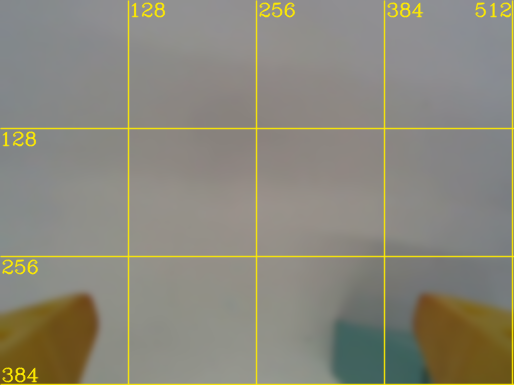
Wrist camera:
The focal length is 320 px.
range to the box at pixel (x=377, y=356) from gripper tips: 13.7 cm.
